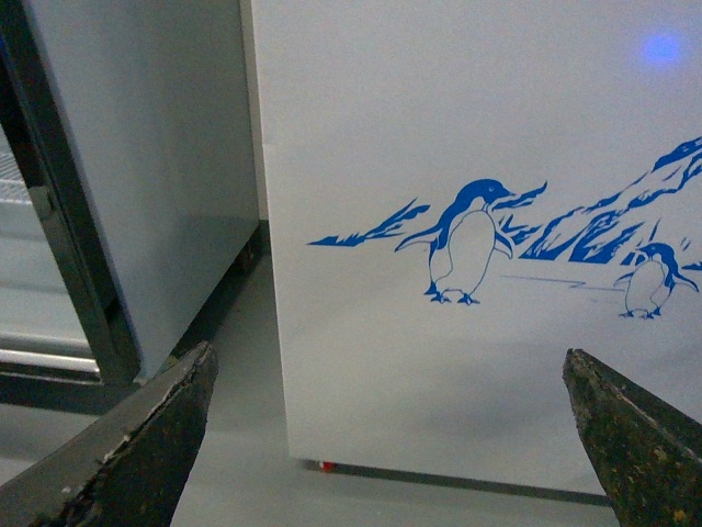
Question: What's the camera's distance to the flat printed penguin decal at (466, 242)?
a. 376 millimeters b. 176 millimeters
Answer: a

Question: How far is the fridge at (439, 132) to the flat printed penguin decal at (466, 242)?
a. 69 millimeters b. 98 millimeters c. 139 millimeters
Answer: b

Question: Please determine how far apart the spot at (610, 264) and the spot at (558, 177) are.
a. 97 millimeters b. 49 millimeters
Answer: a

